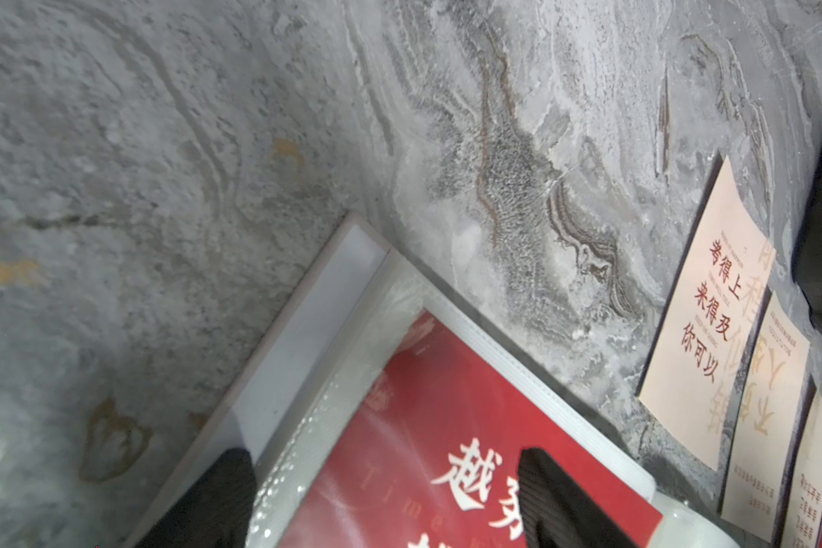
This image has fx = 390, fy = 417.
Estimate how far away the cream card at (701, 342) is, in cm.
22.4
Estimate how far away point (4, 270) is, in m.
0.08
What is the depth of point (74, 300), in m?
0.08
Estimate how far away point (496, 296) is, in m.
0.14
